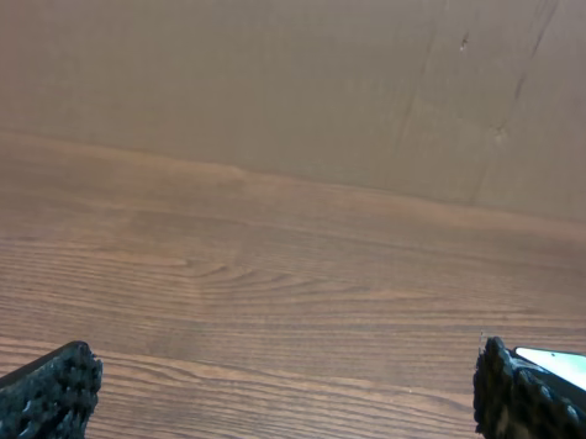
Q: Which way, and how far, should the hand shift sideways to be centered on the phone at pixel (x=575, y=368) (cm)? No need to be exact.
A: right: 25
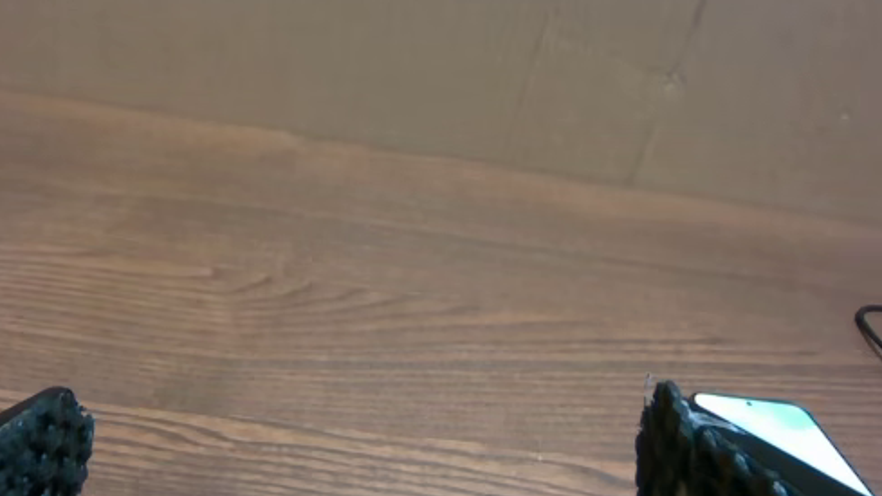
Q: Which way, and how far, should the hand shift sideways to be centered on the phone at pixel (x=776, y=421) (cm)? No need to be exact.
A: right: 24
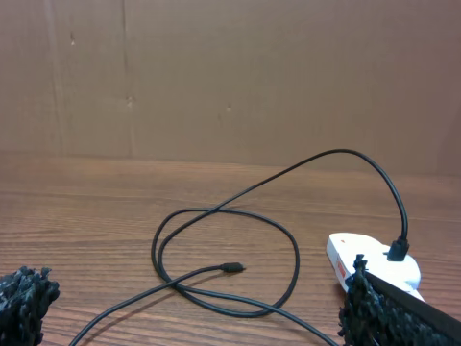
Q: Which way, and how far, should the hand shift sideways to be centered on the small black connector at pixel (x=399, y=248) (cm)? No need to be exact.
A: right: 19
